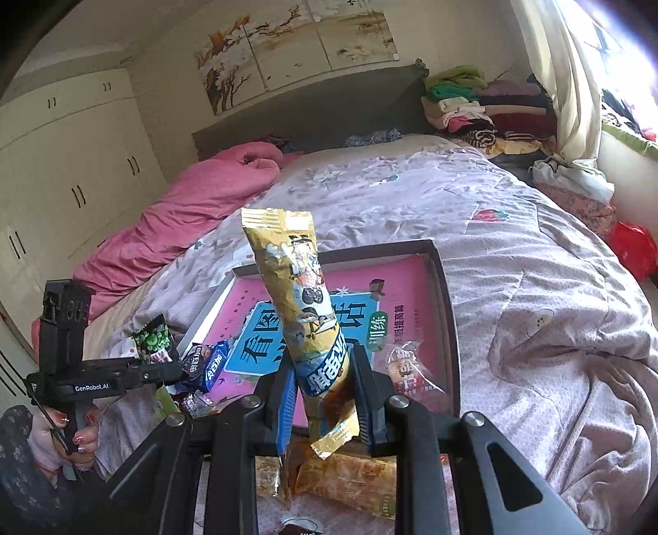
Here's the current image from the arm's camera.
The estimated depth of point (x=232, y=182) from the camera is 78 cm.
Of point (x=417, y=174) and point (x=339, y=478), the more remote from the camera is point (x=417, y=174).
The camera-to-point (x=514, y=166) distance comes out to 105 cm.
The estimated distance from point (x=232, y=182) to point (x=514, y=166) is 150 cm.
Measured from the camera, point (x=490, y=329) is 19 cm away.
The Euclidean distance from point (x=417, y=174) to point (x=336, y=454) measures 72 cm.
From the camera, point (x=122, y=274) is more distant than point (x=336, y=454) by 45 cm.
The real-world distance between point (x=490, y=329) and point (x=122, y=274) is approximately 88 cm.
